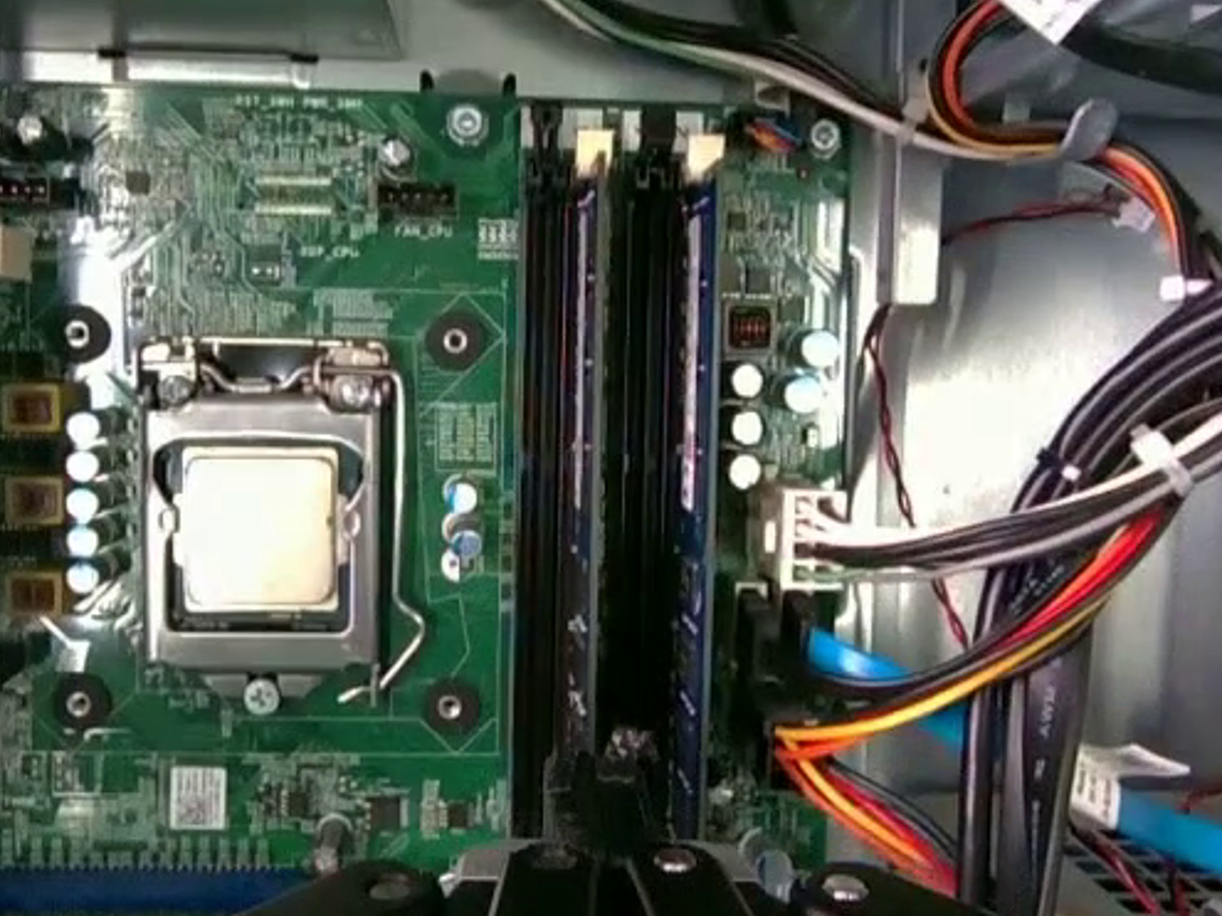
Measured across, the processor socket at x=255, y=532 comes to 5.0 centimetres.
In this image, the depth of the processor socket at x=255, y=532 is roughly 19.3 centimetres.
